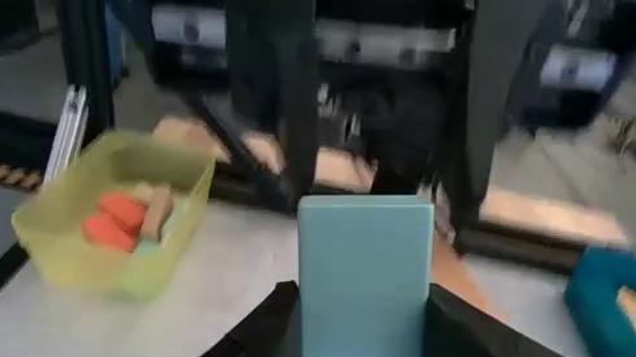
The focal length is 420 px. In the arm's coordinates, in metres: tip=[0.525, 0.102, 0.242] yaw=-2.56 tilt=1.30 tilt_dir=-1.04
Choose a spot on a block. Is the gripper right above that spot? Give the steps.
Block: at (365, 273)
Going straight down, the gripper lands at: (354, 307)
Error right in the picture ~ -0.001 m
Error up in the picture ~ -0.004 m
Picture right, in the arm's axes = (cos(yaw), sin(yaw)) = (cos(-2.56), sin(-2.56)) = (-0.836, -0.549)
Picture up, in the arm's axes = (-sin(yaw), cos(yaw)) = (0.549, -0.836)
Move = error right * picture right + error up * picture up = -0.001 * (-0.836, -0.549) + (-0.004) * (0.549, -0.836) = (-0.001, 0.004) m
Target = tip + move = (0.525, 0.102) + (-0.001, 0.004) = (0.524, 0.106) m
Distance to move = sqrt((-0.001)**2 + 0.004**2) = 0.004 m
Lined up (within 0.02 m)? 0.004 < 0.02, so yes
